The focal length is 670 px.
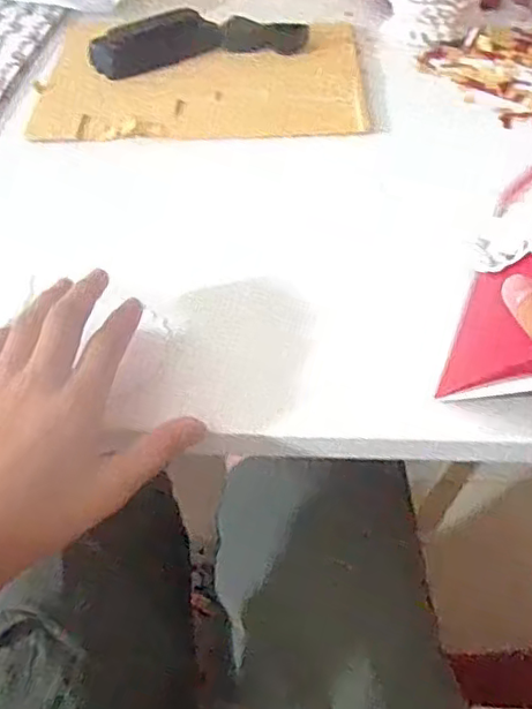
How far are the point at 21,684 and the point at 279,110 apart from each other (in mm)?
420

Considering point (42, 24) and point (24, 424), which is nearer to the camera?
point (24, 424)

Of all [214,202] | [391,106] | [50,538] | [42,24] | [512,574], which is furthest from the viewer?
[512,574]

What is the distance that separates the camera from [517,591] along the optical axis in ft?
2.607

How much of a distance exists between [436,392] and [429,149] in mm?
225

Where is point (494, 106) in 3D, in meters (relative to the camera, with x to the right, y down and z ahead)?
(0.180, -0.196, 0.517)

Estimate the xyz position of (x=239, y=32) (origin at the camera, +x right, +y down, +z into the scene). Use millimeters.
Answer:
(-23, -281, 566)

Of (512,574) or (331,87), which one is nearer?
(331,87)

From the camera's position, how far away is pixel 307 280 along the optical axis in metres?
0.387

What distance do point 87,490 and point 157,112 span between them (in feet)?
1.088

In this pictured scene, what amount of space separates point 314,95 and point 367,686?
16.39 inches

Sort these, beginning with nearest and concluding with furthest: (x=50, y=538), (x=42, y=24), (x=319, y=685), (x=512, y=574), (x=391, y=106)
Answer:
1. (x=50, y=538)
2. (x=319, y=685)
3. (x=391, y=106)
4. (x=42, y=24)
5. (x=512, y=574)

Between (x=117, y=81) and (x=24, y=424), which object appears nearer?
(x=24, y=424)

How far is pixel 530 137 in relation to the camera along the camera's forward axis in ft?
1.595

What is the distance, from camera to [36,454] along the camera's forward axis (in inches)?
11.03

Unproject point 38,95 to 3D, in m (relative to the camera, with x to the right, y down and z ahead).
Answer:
(-0.183, -0.209, 0.525)

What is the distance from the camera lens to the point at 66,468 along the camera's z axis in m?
0.285

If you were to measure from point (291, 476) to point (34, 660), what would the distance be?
0.167m

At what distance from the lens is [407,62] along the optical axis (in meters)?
0.561

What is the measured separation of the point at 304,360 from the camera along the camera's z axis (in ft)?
1.158

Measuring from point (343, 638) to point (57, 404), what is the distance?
19.3 cm

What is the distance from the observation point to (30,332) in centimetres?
31.1

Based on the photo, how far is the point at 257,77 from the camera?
541 millimetres
